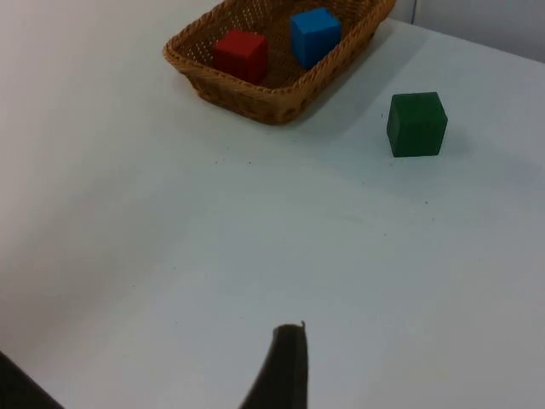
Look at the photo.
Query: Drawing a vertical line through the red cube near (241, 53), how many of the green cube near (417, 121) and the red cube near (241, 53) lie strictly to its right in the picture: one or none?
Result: one
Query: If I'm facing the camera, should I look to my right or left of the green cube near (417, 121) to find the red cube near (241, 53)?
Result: right
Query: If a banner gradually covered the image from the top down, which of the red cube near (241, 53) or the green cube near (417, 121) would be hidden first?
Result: the red cube
